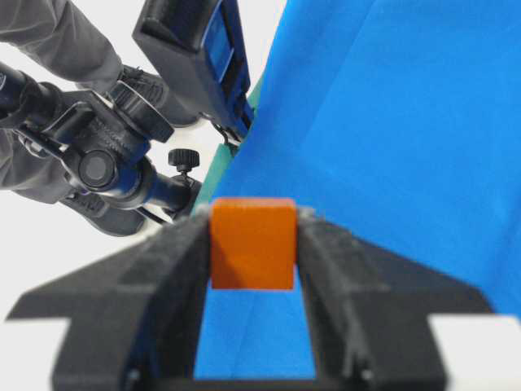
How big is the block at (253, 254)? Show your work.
Actual span ~ 2.5 cm
Opposite edges: (253, 198), (253, 289)
Span in pixels = 289 - 198 = 91 px
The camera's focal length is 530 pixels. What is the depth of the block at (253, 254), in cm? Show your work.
Distance = focal length * actual span / span in pixels = 530 * 2.5 / 91 = 14.6 cm
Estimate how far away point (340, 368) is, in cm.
11.2
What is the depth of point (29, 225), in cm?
133.7
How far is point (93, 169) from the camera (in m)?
0.29
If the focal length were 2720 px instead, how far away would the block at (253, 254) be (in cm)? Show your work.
Distance = focal length * actual span / span in pixels = 2720 * 2.5 / 91 = 74.7 cm
